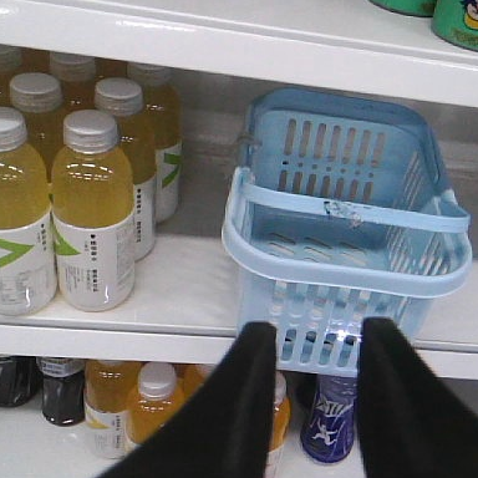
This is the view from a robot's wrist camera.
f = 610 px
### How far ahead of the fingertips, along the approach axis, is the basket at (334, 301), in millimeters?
322 millimeters

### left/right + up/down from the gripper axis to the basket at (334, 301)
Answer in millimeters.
17 millimeters right, 174 millimeters down

